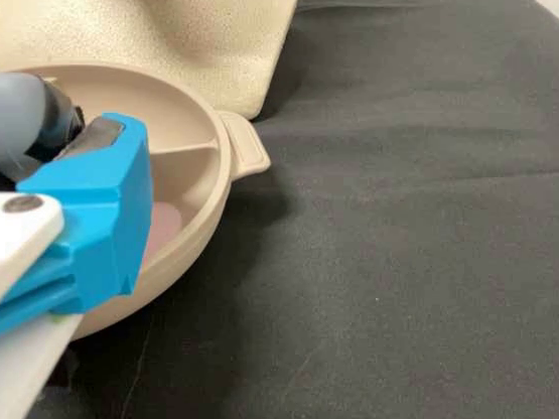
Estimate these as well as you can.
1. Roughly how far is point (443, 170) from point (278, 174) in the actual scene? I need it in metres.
0.102
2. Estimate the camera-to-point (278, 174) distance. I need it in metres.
0.262
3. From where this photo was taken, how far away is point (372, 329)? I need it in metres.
0.195
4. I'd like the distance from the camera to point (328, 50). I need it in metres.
0.368
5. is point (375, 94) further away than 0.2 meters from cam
Yep.
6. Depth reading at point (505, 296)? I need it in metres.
0.206
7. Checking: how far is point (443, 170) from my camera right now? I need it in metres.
0.265
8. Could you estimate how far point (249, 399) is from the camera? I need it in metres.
0.175
